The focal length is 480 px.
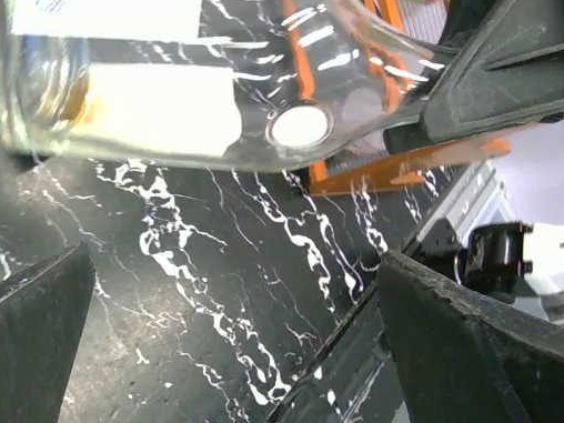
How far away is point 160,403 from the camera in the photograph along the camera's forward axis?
0.40 metres

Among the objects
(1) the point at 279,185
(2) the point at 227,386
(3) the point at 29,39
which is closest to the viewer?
(3) the point at 29,39

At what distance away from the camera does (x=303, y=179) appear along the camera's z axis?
1.854 ft

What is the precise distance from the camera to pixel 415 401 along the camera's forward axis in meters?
0.12

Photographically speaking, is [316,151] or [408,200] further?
[408,200]

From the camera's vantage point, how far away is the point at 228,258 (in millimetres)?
476

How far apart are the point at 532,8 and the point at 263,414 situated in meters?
0.40

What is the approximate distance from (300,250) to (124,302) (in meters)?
0.21

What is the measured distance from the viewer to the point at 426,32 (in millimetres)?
496

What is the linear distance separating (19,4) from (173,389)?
13.35 inches

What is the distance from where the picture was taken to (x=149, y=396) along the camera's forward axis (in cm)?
39.8

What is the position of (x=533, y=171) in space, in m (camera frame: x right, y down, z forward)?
(0.406, -0.066, 0.812)

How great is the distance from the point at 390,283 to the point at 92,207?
32.5 centimetres

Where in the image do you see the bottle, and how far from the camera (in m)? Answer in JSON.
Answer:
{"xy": [132, 60], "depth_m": 0.169}

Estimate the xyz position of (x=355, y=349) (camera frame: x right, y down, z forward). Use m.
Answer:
(0.083, 0.157, 0.564)

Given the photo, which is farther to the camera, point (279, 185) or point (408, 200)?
point (408, 200)

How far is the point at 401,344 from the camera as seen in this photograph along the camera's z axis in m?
0.13

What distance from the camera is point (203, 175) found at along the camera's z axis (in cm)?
47.8
